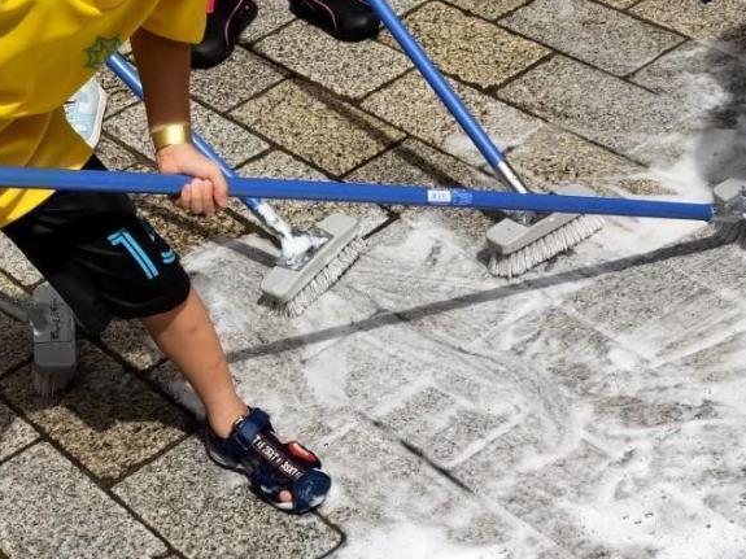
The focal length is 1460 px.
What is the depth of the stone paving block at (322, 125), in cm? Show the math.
Edge pixels: (258, 97), (371, 161)
Actual size ≈ 33.2 cm
Size in pixels = √((371 − 258)² + (161 − 97)²) = 130 px
Depth = focal length × actual size / size in pixels = 1460 × 33.2 / 130 = 372.9 cm
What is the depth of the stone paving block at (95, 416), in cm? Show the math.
Edge pixels: (20, 365), (135, 471)
Actual size ≈ 32.6 cm
Size in pixels = √((135 − 20)² + (471 − 365)²) = 156 px
Depth = focal length × actual size / size in pixels = 1460 × 32.6 / 156 = 305.1 cm
